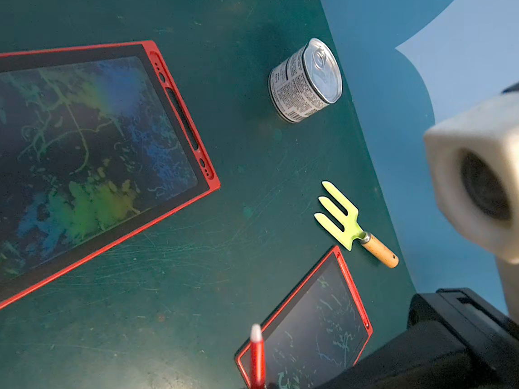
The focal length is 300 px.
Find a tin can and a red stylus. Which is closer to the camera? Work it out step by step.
Tin can: pixel (307, 78), depth ≈ 34.9 cm
Red stylus: pixel (259, 363), depth ≈ 9.7 cm
Comparison: 9.7 < 34.9
Closer to the camera: red stylus
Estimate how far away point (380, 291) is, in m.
0.498
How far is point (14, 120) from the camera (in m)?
0.206
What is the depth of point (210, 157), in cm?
31.1
